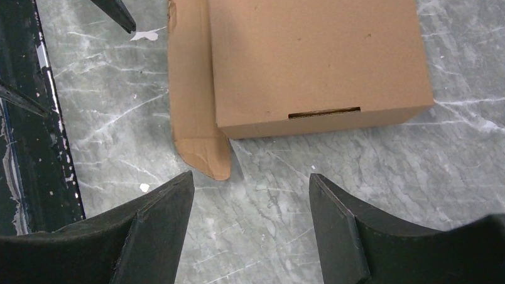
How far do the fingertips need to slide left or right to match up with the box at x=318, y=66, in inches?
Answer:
2 inches right
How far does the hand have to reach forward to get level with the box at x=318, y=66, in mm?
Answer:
120 millimetres
